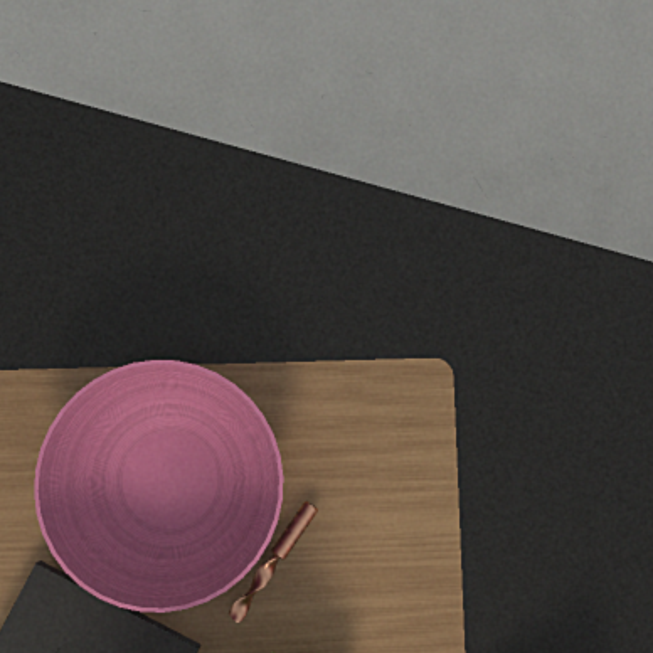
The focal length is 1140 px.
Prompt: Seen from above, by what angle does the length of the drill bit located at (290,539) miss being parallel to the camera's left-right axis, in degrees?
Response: 55 degrees.

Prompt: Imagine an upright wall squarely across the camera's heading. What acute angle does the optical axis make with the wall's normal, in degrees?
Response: 85 degrees.

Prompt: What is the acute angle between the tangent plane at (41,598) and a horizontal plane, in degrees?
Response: 0 degrees.

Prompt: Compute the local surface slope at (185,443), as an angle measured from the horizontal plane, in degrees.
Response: 1 degree.

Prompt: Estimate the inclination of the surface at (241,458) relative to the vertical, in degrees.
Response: 49 degrees.

